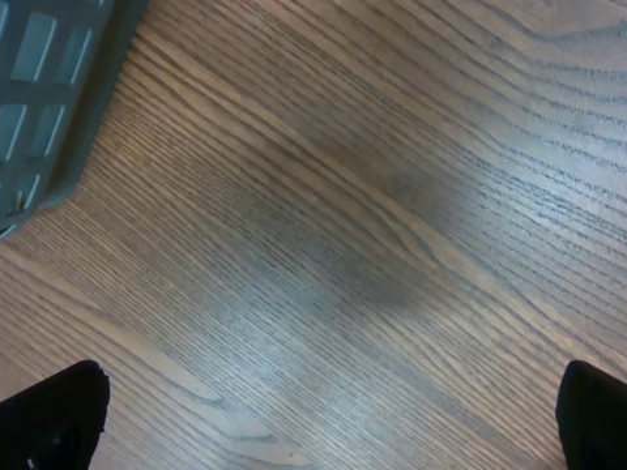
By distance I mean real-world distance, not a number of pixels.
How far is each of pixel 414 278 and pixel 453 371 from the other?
0.06 metres

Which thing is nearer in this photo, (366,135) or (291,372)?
(366,135)

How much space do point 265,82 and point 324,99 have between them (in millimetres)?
33

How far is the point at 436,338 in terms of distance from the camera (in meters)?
0.23

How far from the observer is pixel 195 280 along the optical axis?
0.846 ft

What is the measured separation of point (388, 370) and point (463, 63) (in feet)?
0.55

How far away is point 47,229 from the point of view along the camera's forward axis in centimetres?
27.3

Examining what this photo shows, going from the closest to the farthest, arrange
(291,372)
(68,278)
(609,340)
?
1. (609,340)
2. (291,372)
3. (68,278)

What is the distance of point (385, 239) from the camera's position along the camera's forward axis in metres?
0.23

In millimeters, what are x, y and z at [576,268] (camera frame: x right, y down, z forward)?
(134, 17, 210)

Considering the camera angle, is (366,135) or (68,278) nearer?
(366,135)

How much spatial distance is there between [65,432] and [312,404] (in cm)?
19.3

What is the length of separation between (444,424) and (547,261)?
11.0 centimetres

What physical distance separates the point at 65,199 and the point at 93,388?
0.695ft

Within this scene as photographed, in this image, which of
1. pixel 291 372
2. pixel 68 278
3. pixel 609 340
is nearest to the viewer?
pixel 609 340

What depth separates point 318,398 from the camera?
0.839 feet

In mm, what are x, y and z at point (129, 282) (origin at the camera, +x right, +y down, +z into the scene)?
(-115, 30, 268)

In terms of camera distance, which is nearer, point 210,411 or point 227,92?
point 227,92

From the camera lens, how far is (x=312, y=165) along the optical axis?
0.754ft

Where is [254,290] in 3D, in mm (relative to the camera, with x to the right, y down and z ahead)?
(-35, 33, 251)

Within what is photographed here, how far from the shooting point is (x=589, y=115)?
197 millimetres

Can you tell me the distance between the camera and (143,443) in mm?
292

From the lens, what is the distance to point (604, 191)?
0.20m
